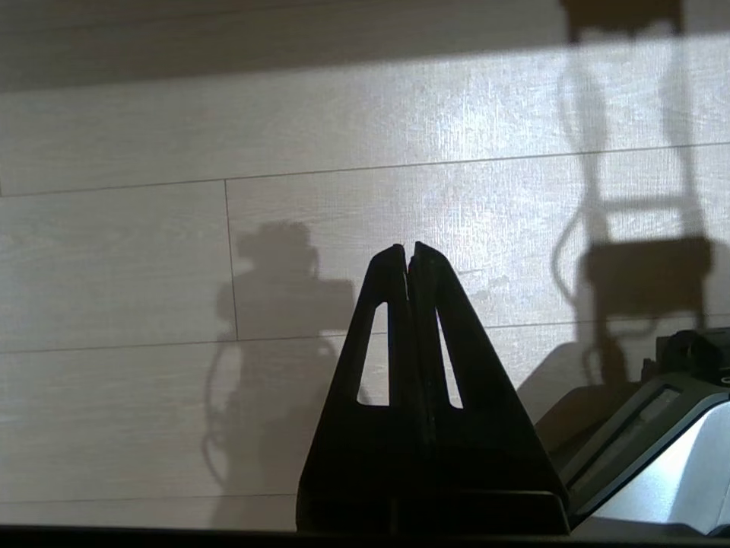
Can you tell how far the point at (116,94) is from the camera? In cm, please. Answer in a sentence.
The depth is 59.5cm.

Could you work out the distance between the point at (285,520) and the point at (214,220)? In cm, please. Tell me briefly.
Straight line: 38.2cm.

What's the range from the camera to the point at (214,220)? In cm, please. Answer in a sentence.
The point at (214,220) sits about 59.8cm away.

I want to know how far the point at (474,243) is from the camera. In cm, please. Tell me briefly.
About 58.2cm from the camera.

